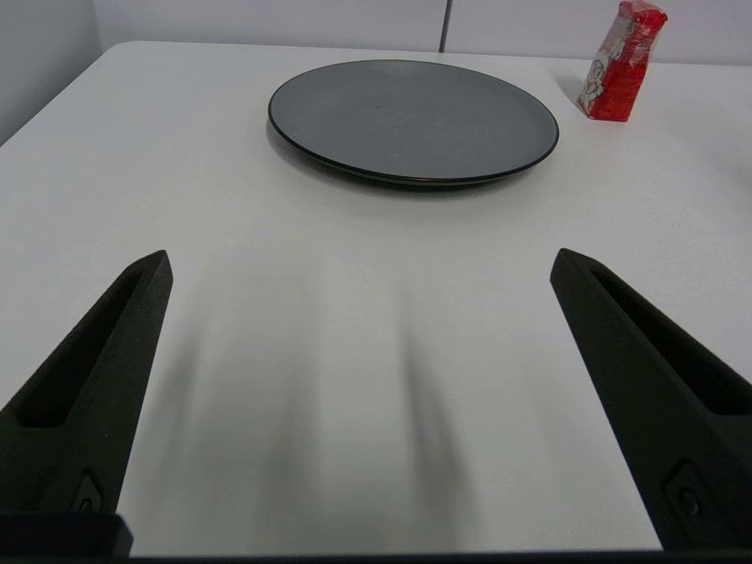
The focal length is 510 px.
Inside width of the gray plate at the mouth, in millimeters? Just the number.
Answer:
209
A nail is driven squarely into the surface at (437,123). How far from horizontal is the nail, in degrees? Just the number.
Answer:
88
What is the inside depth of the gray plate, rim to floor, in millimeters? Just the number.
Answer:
12
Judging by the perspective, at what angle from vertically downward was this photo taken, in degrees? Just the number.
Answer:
49
